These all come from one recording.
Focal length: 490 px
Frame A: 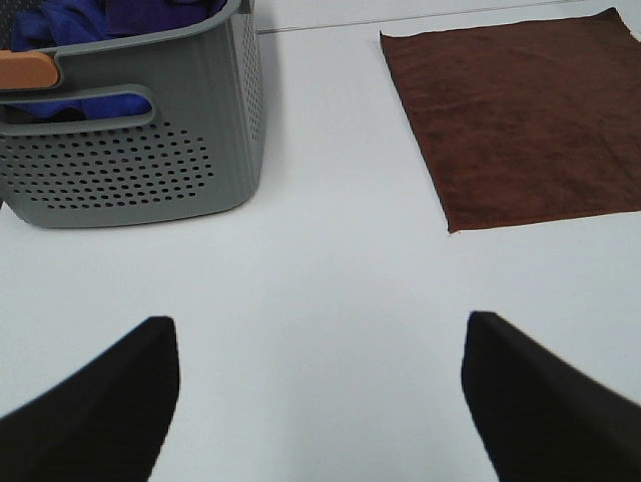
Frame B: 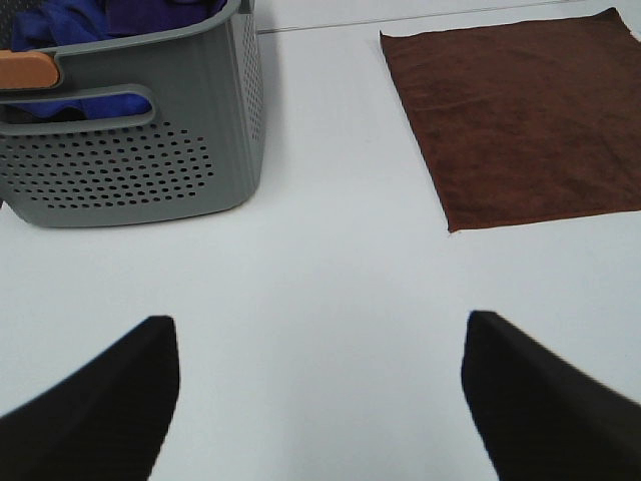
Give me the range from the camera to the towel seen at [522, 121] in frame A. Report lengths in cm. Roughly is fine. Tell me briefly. Approximately 55 cm.
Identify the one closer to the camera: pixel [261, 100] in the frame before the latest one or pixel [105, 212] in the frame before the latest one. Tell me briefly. Pixel [105, 212] in the frame before the latest one.
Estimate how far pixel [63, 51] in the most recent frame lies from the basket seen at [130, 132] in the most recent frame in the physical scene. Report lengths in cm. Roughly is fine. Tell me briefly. 7 cm
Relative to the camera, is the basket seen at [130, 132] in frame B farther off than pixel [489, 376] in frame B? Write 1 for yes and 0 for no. 1
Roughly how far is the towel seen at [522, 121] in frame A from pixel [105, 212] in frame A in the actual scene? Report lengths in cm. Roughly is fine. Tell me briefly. Straight line: 44 cm.
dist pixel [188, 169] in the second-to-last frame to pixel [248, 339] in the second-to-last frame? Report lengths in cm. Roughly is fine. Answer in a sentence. The distance is about 15 cm.
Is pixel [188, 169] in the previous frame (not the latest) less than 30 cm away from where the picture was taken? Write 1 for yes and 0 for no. 0
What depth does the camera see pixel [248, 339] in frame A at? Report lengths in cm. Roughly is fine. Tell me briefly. About 39 cm.
